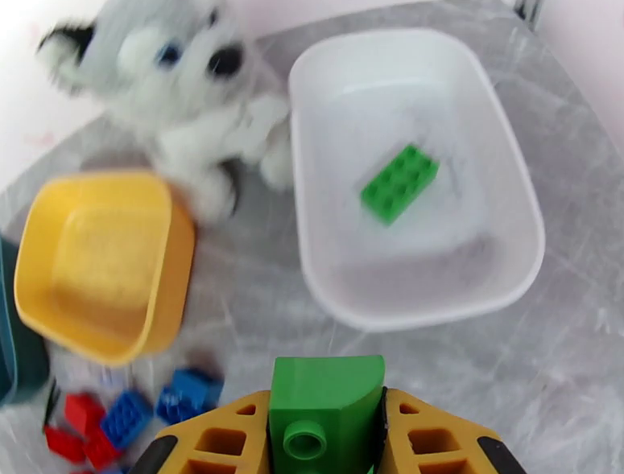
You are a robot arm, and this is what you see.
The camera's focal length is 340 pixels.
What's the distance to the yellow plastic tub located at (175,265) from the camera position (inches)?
10.1 in or so.
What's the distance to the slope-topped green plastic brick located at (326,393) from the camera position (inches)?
2.9 in or so.
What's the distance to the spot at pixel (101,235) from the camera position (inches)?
12.9 in or so.
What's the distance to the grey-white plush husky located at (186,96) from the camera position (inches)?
6.3 in or so.
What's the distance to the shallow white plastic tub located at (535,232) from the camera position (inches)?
7.4 in or so.
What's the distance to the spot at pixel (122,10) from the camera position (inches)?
4.6 in or so.
